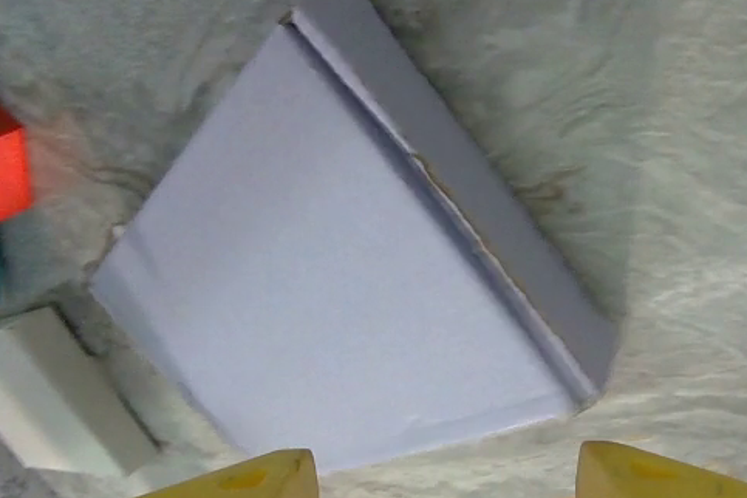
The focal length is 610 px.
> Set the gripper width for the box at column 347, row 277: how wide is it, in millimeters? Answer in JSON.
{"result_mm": 131}
